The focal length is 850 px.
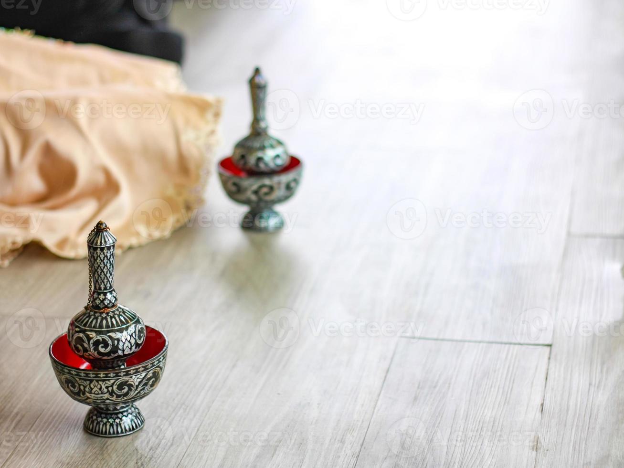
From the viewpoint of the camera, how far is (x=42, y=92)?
7.54 ft

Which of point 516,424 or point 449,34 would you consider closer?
point 516,424

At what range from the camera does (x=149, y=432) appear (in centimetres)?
141

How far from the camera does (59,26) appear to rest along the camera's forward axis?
9.77ft

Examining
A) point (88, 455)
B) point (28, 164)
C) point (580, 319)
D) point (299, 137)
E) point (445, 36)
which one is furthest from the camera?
point (445, 36)

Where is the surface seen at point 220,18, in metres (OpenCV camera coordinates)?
(-0.47, -1.10, 4.34)

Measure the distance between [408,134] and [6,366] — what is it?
1.66 m

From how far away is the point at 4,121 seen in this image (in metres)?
2.18

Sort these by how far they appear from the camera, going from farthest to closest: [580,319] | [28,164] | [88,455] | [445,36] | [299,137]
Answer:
[445,36] → [299,137] → [28,164] → [580,319] → [88,455]

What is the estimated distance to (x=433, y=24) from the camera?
13.9 ft

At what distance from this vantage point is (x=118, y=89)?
2399 millimetres

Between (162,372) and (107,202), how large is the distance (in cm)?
98

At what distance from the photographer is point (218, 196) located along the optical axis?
2.46 meters

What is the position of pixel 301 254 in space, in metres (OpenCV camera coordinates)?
(-0.02, 0.05, 2.09)

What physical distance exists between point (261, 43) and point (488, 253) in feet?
7.19

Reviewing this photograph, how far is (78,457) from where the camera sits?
1.35 meters

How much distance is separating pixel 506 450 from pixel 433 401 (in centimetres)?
17

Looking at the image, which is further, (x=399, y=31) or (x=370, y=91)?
(x=399, y=31)

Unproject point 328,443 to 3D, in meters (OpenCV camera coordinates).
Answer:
(0.03, 0.34, 1.39)

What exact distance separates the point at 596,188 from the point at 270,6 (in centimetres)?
256

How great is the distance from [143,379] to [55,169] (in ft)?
3.46

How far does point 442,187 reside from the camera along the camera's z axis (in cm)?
246

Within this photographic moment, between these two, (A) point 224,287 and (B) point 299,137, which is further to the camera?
(B) point 299,137
